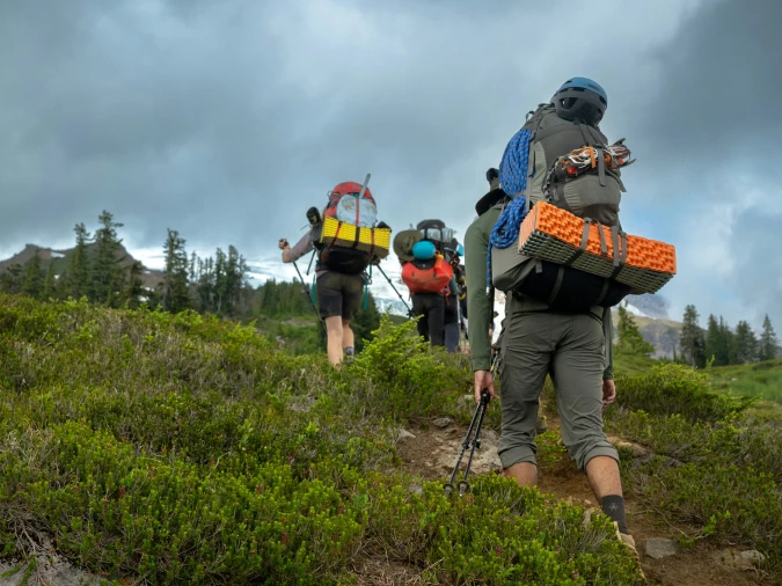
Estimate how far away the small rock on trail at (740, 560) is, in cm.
429.1
